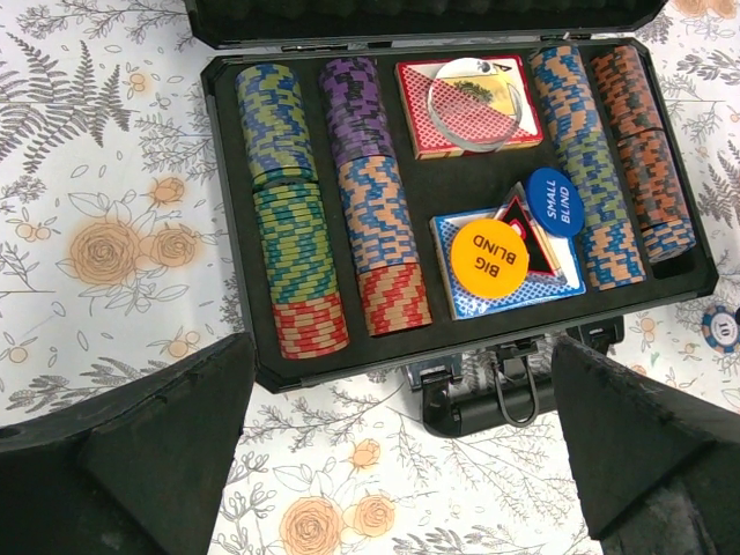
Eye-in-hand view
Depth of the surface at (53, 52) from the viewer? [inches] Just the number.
13.8
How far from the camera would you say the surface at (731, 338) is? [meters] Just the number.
0.393
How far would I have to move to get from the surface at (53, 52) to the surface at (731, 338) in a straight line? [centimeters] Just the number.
55.7
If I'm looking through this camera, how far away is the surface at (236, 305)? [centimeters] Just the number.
33.6
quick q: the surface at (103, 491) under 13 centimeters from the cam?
yes
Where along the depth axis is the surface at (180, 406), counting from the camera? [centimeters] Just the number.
10.5
